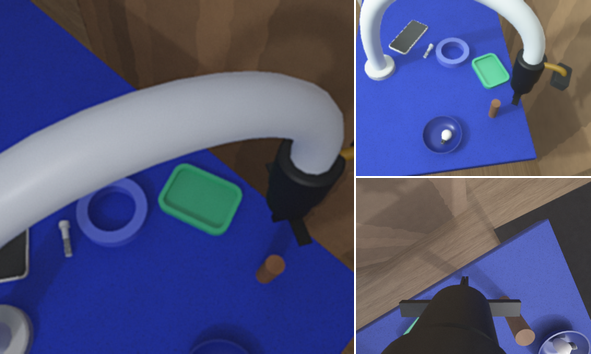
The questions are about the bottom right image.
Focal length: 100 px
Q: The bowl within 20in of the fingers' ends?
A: Yes
